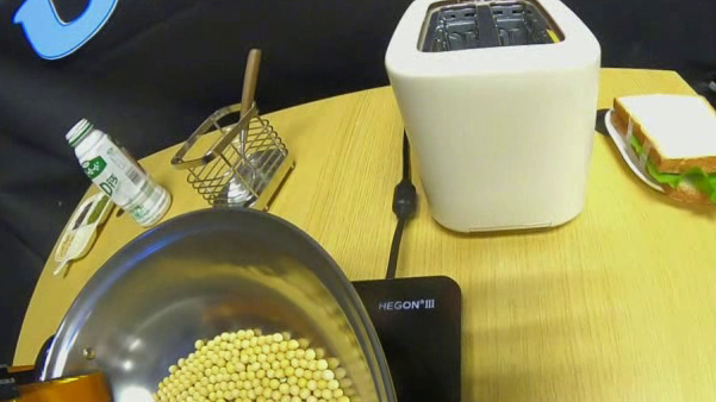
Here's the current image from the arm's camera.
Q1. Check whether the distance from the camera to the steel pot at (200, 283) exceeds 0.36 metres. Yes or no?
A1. No.

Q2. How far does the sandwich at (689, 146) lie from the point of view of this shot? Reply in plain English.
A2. Maybe 0.215 metres.

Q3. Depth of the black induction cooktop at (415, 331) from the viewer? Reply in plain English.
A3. About 0.203 metres.

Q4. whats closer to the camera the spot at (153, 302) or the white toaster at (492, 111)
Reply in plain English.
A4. The white toaster at (492, 111) sits closer.

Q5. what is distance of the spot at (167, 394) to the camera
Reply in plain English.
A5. It's about 0.219 metres away.

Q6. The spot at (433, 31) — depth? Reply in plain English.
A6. The spot at (433, 31) sits about 0.244 metres away.

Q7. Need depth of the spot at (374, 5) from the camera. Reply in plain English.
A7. It's roughly 0.564 metres from the lens.

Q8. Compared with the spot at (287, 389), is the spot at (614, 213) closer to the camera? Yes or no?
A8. No.

